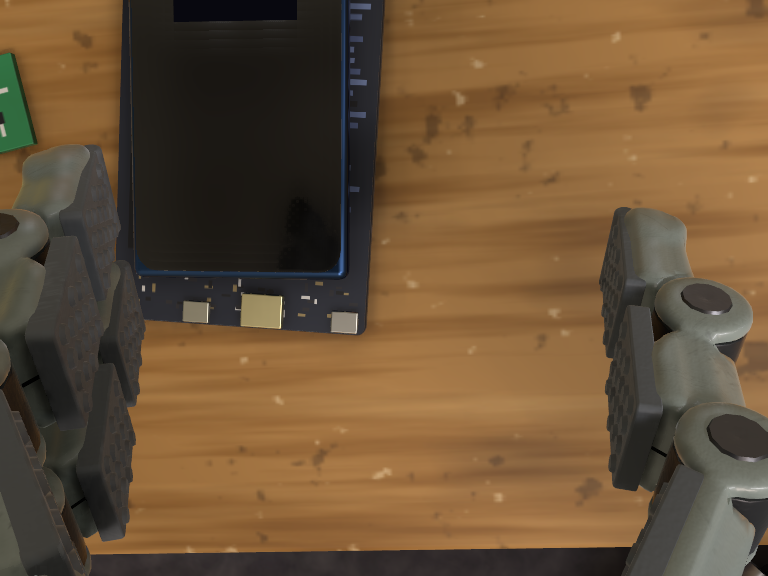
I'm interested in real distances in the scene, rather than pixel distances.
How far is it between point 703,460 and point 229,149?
0.182 meters

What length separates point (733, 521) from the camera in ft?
0.293

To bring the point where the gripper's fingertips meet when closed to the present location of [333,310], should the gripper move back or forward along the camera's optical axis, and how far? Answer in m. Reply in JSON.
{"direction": "forward", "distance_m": 0.099}

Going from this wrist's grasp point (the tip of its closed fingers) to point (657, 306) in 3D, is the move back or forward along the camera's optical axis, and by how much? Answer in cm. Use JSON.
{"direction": "back", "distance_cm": 2.7}

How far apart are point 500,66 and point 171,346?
14.8 centimetres

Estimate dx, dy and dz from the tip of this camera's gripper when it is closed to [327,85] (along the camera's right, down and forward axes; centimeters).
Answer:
(-1.4, -5.7, 8.5)

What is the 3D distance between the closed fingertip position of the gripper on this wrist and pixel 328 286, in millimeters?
101

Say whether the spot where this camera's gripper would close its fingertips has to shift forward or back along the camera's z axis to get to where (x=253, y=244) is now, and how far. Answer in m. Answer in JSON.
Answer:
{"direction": "forward", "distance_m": 0.091}

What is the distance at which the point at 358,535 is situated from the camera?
256 mm

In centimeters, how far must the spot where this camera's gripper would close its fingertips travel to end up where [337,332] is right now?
10.2

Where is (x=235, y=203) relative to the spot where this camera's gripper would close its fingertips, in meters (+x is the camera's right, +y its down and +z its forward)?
(-0.044, -0.021, 0.091)

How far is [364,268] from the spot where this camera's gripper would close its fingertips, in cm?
9.8

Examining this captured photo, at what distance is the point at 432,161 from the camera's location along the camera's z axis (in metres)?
0.244

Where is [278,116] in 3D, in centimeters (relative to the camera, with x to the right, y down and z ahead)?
(-3.4, -5.5, 23.3)

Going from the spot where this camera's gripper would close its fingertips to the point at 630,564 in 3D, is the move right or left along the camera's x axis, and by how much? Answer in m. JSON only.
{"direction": "right", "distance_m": 0.031}

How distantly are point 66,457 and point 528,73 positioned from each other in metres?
0.187

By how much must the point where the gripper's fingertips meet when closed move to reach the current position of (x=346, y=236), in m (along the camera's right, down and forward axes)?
(-0.009, -0.010, 0.090)

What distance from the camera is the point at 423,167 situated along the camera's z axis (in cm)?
24.4

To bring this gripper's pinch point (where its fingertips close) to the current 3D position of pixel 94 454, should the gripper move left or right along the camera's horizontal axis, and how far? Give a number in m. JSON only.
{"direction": "left", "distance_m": 0.040}

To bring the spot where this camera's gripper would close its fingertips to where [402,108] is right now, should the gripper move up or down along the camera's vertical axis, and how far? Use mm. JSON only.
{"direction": "up", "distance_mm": 53}
